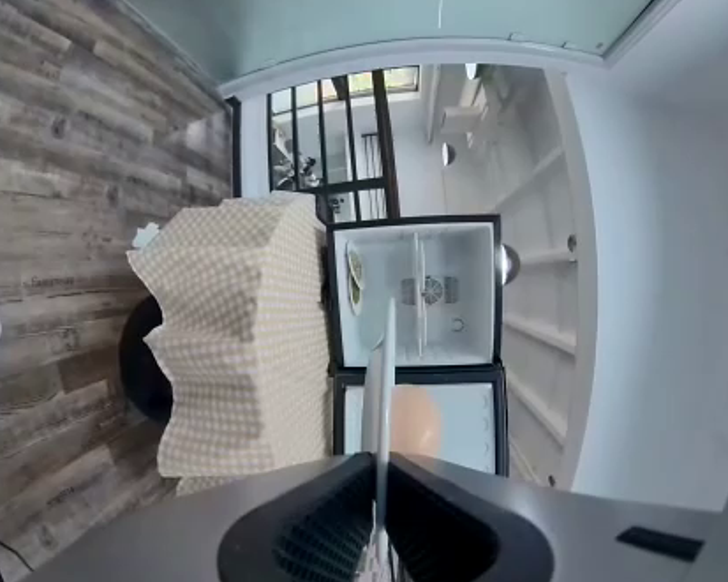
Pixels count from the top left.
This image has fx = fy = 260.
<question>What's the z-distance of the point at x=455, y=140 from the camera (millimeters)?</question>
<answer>approx. 4304 millimeters</answer>
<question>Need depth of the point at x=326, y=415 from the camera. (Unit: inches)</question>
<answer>approx. 26.6 inches</answer>
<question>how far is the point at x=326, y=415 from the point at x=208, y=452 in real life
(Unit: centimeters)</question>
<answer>approx. 33.7 centimeters</answer>
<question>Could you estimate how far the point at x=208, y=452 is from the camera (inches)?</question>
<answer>approx. 15.6 inches</answer>
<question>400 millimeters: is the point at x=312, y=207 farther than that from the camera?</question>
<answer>yes</answer>
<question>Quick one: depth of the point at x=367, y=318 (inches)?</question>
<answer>approx. 36.1 inches</answer>
